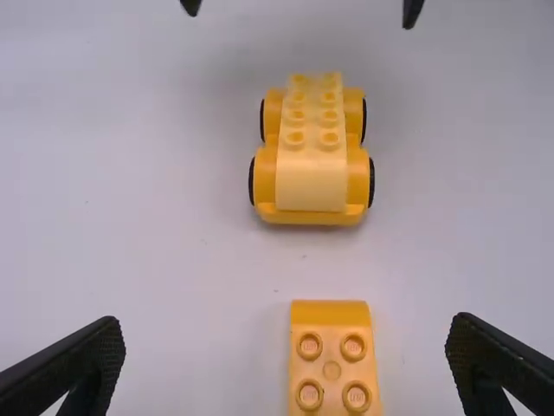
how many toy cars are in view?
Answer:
There is one toy car.
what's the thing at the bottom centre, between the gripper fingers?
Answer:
It's a toy building brick with round studs, partly cut off by the frame edge.
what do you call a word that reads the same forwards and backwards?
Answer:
It's called a palindrome.
Would a 4 cm advance of the TCP along its approach vector fall short of the car seen at (312,165)? Return a boolean.
Answer:
true
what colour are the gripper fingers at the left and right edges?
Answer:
black
Along the direction of approach, how far does the block seen at (333,359) lie ahead of the tips, in centimetres? Just the number.
Answer:
1.5
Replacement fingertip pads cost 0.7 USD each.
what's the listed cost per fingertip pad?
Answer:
Each fingertip pad costs 0.7 USD.
